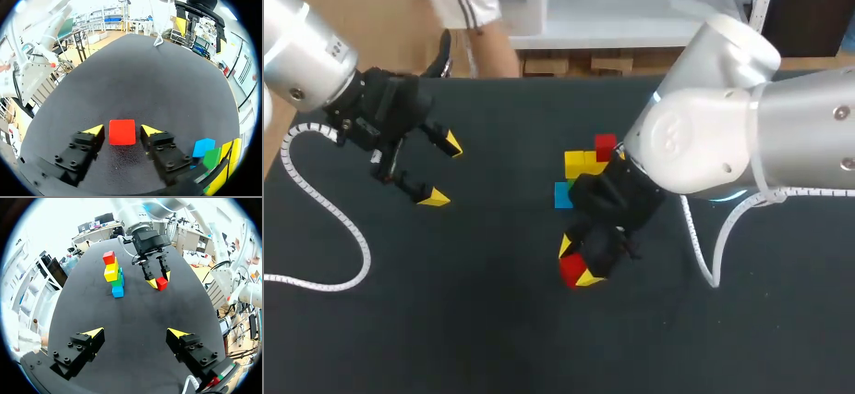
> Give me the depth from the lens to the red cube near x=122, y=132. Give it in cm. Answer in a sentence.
The distance from the camera to the red cube near x=122, y=132 comes out to 8.8 cm.
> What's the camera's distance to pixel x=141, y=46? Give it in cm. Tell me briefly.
Measured from the camera, pixel x=141, y=46 is 29.1 cm away.
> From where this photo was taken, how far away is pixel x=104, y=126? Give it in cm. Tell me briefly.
The z-distance from the camera to pixel x=104, y=126 is 12.2 cm.
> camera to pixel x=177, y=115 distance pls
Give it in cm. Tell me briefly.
Pixel x=177, y=115 is at a depth of 12.9 cm.
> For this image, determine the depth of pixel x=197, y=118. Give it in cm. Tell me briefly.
From the lens, pixel x=197, y=118 is about 12.2 cm away.
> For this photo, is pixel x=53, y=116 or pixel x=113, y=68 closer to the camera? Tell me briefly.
Depth-wise, of pixel x=53, y=116 and pixel x=113, y=68, the nearer is pixel x=53, y=116.
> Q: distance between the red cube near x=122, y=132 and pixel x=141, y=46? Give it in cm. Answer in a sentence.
The red cube near x=122, y=132 and pixel x=141, y=46 sit about 31.0 cm from each other.
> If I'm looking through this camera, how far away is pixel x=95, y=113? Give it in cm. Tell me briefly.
Pixel x=95, y=113 is at a depth of 13.4 cm.
